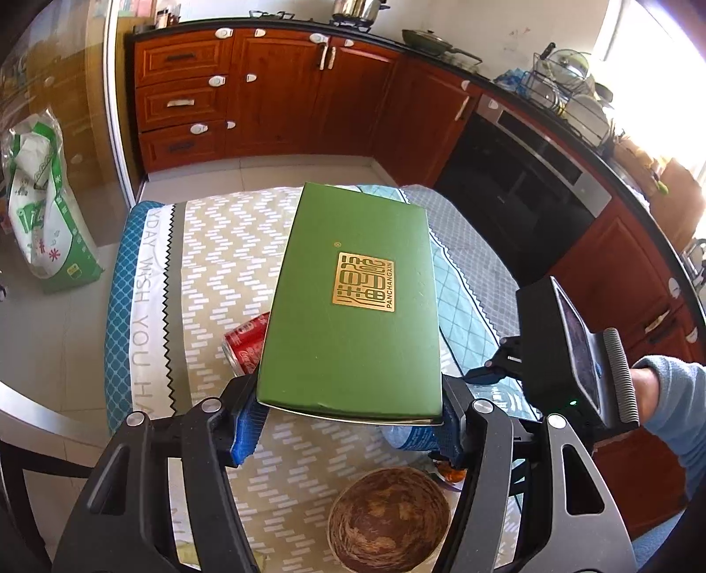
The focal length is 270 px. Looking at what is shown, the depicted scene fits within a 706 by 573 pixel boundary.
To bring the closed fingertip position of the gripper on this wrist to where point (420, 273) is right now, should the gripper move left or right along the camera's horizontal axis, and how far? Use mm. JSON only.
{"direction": "right", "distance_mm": 29}

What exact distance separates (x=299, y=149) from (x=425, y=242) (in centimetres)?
134.1

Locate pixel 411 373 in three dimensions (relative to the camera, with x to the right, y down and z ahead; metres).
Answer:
(0.021, 0.028, 0.082)

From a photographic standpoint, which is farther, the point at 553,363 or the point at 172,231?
the point at 172,231

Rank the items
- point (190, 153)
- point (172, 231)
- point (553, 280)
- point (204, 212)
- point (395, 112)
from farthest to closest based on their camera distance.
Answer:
point (395, 112), point (190, 153), point (204, 212), point (172, 231), point (553, 280)

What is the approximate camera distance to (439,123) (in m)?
0.938

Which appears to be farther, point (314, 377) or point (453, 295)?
point (453, 295)

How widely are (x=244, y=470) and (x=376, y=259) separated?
7.87 inches

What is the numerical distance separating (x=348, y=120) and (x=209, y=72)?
722mm

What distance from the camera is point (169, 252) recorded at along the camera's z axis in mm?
277

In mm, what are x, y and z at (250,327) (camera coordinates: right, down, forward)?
(-76, 33, 208)

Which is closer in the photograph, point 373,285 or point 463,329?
point 373,285

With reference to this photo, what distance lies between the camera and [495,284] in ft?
1.262

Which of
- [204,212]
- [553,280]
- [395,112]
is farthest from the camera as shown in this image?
[395,112]

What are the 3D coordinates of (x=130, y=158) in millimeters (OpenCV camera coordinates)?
(-918, -550, 788)

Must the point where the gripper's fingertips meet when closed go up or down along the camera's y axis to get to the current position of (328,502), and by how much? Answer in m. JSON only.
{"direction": "down", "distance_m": 0.144}

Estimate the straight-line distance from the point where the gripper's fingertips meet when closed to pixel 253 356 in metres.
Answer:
0.084

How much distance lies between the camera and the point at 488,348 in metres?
0.309

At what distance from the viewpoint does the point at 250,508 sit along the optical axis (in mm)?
153

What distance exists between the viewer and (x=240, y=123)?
987 millimetres

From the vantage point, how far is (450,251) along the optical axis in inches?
15.82

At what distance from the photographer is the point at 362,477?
174mm

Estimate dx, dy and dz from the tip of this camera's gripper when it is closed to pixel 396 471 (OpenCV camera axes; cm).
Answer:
(4.2, 11.7, 5.2)

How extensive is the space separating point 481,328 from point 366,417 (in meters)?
0.307

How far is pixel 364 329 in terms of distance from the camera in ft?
0.281

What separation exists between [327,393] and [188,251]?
0.286m

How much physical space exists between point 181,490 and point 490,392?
0.333 m
